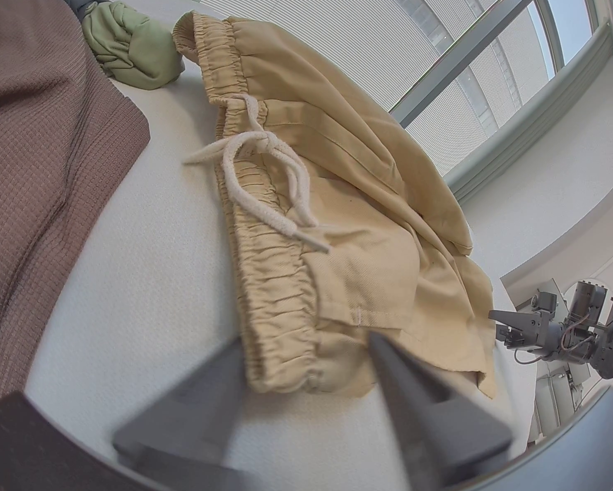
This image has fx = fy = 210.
distance from camera to the surface at (x=396, y=62)? A rough figure will do.
About 92 centimeters.
distance from camera to the surface at (x=399, y=292)? A rough figure will do.
About 12 centimeters.
distance from camera to the surface at (x=487, y=160)? A rough figure will do.
About 131 centimeters.
distance from camera to the surface at (x=317, y=233)? A rough figure will do.
About 11 centimeters.
distance from camera to the surface at (x=269, y=185)? A rough figure will do.
About 12 centimeters.
distance from camera to the surface at (x=377, y=264)? A rough figure will do.
About 12 centimeters.
